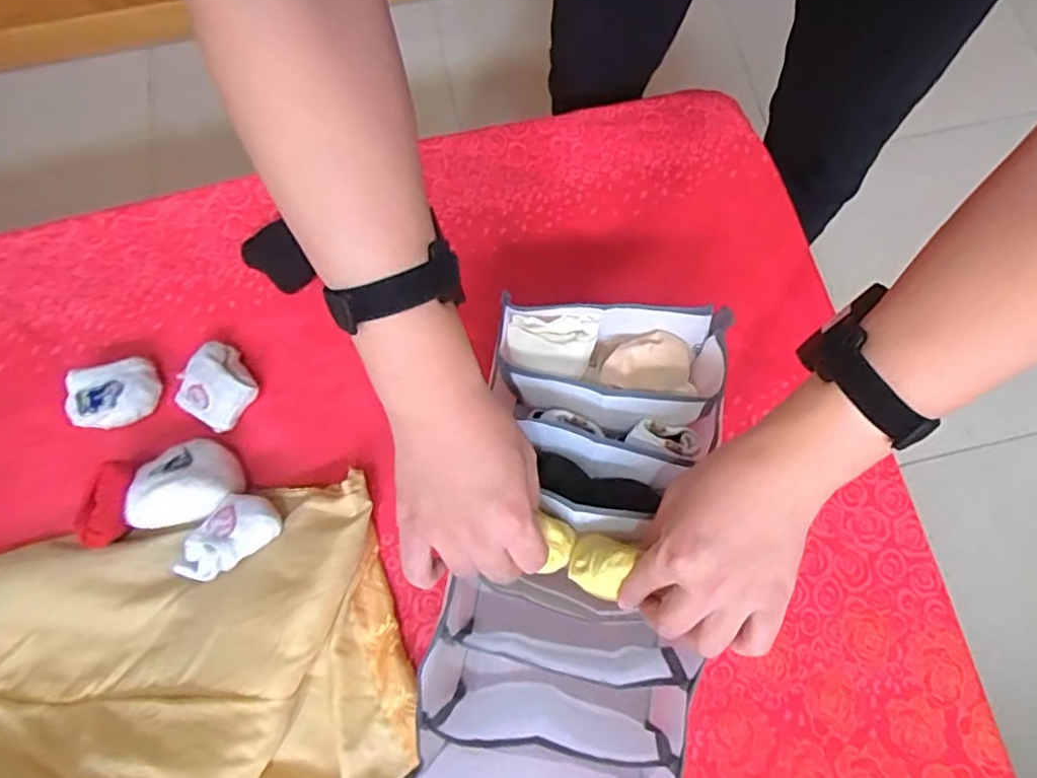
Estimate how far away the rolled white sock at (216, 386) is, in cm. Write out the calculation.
Opposite edges: (238, 350), (188, 414)
Real size ≈ 7.5 cm
Size in pixels = √((238 − 188)² + (414 − 350)²) = 81 px
Focal length ≈ 620 px
Depth = focal length × real size / size in pixels = 620 × 7.5 / 81 = 57.4 cm
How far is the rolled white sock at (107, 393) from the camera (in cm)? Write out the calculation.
Opposite edges: (64, 405), (162, 384)
Real size ≈ 9.3 cm
Size in pixels = √((162 − 64)² + (405 − 384)²) = 100 px
Depth = focal length × real size / size in pixels = 620 × 9.3 / 100 = 57.7 cm
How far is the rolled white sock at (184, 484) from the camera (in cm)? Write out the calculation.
Opposite edges: (126, 523), (234, 454)
Real size ≈ 11.1 cm
Size in pixels = √((234 − 126)² + (523 − 454)²) = 128 px
Depth = focal length × real size / size in pixels = 620 × 11.1 / 128 = 53.8 cm
